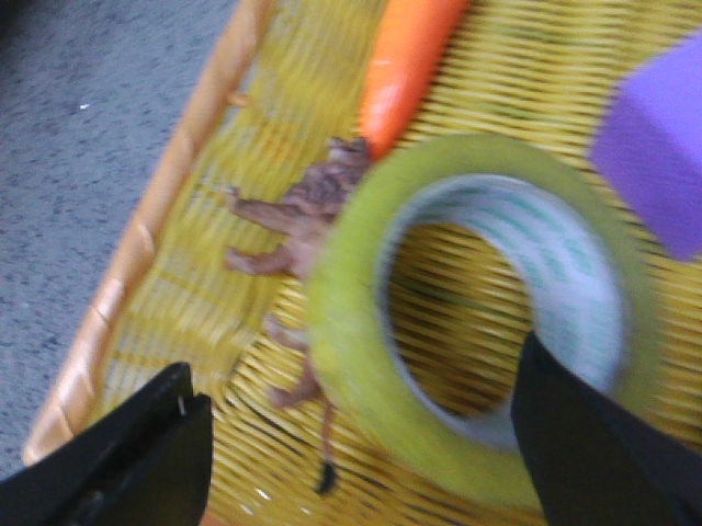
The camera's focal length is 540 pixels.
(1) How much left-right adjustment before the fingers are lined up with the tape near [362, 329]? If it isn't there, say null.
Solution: Right 0.001 m.
